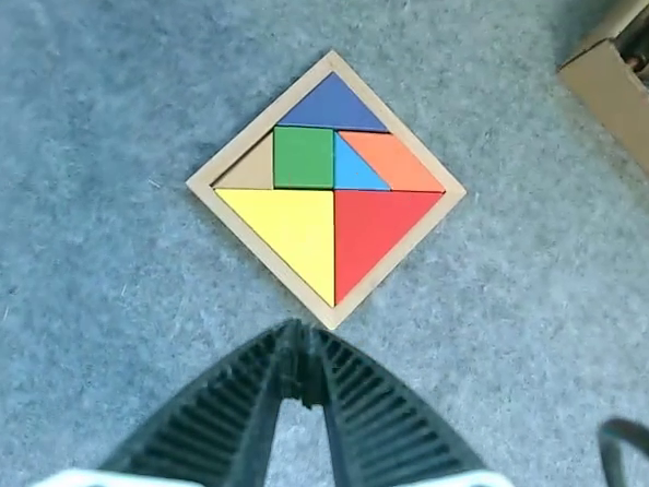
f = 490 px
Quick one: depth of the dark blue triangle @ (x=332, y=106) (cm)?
That's 29.6 cm.
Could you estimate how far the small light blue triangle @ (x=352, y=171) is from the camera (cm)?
Somewhere near 29.5 cm.
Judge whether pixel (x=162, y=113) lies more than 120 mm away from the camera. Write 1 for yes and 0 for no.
1
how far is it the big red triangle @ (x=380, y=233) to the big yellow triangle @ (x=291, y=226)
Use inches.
It comes to 2.1 in.
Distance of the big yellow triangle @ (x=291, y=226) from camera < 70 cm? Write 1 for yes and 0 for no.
1
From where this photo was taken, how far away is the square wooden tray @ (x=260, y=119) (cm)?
29.0 cm from the camera.
